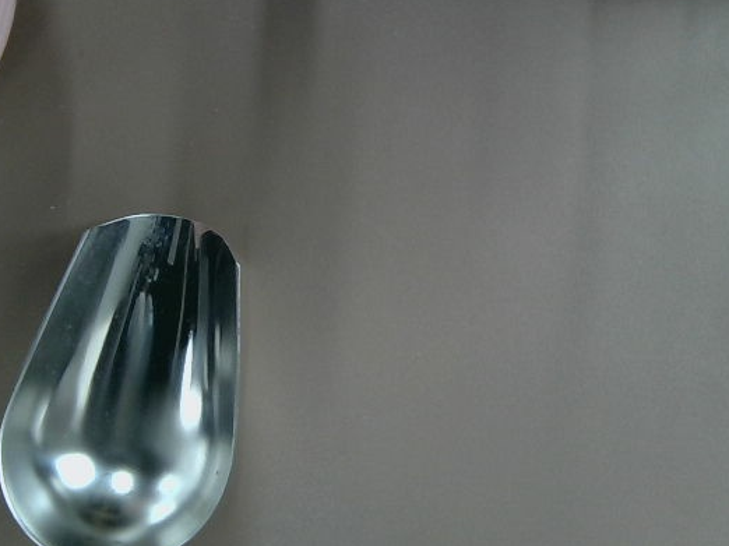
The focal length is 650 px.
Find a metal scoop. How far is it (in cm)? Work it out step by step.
Position in the image: (118, 432)
Opposite edges: (27, 358), (232, 444)
Size in pixels = √((232 − 27)² + (444 − 358)²) = 222 px
True size ≈ 9.5 cm
Depth = focal length × true size / size in pixels = 650 × 9.5 / 222 = 27.8 cm
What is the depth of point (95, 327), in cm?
28.2
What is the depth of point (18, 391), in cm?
27.4
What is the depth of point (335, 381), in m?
0.31
